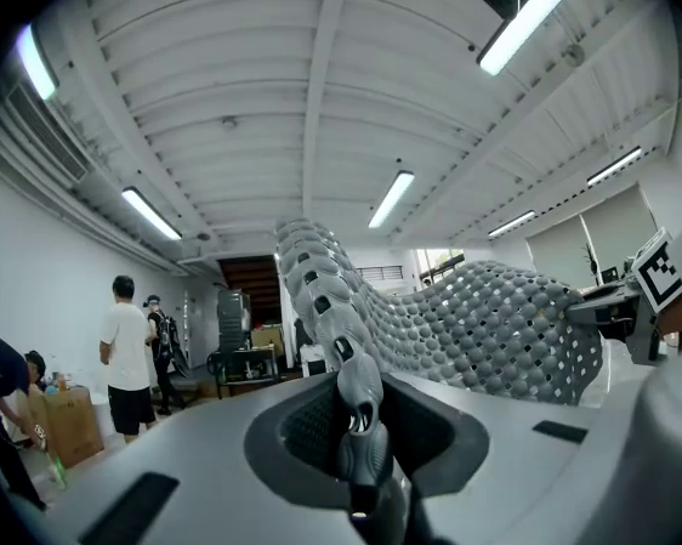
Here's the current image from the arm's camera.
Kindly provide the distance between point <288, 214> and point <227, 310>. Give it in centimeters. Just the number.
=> 208
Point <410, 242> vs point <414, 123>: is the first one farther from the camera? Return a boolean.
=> True
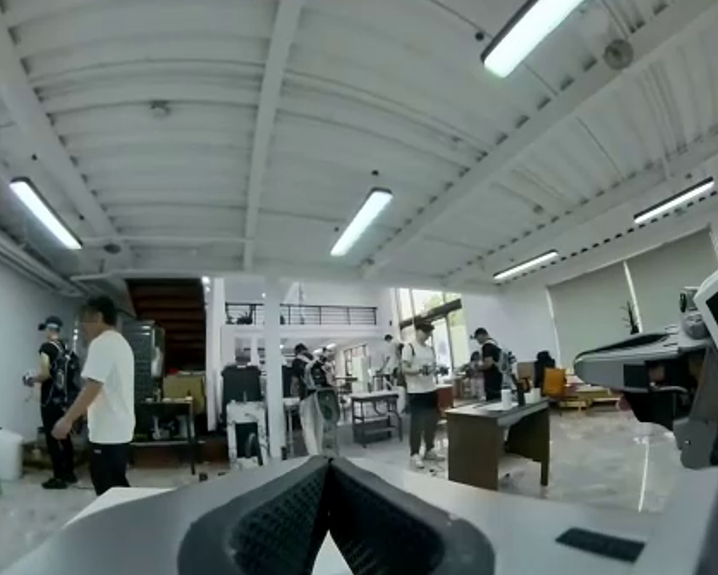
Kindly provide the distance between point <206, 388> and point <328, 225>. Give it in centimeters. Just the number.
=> 268
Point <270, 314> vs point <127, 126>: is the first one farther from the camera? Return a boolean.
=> True
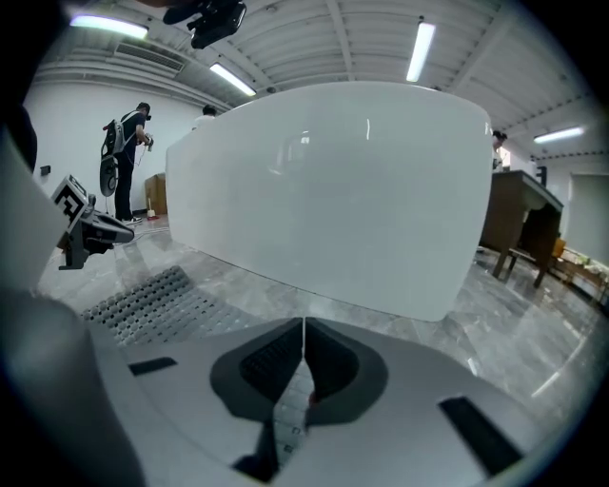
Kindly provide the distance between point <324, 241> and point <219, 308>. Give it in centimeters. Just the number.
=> 30
